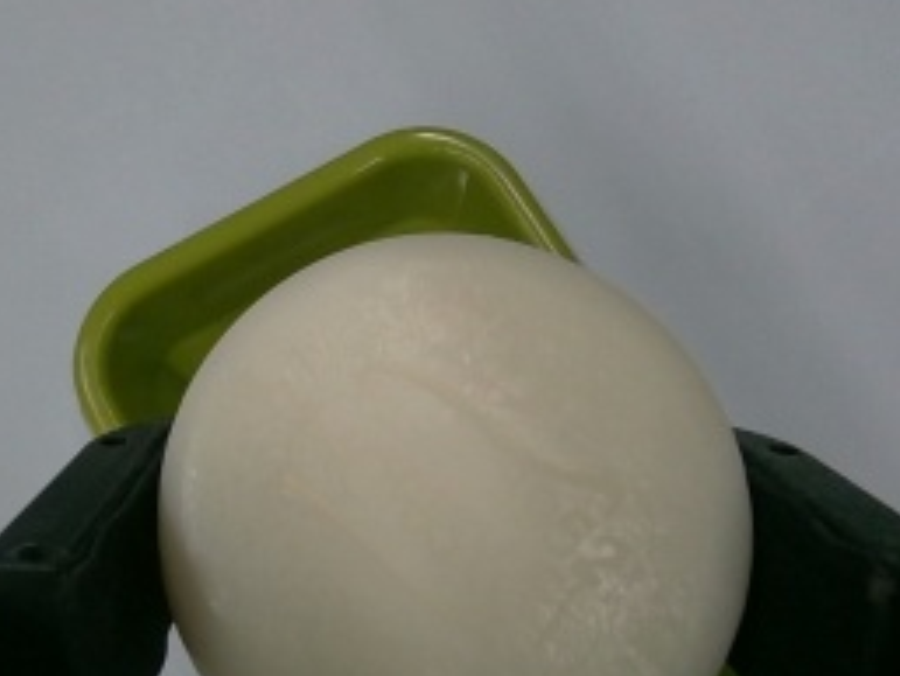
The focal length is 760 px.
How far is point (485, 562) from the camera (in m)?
0.07
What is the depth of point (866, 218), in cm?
17.6
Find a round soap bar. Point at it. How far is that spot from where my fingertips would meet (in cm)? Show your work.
Where the fingertips would meet: pixel (419, 453), depth ~ 11.2 cm
Round soap bar: pixel (457, 523), depth ~ 7.0 cm
Ahead = object depth - fingertip depth = 7.0 - 11.2 = -4.2 cm
Right of the fingertips ~ 0.0 cm
Down from the fingertips ~ 0.4 cm
Straight-line distance = sqrt(ahead**2 + right**2 + down**2) = sqrt((-4.2)**2 + 0.0**2 + 0.4**2) = 4.2 cm
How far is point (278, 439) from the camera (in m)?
0.07
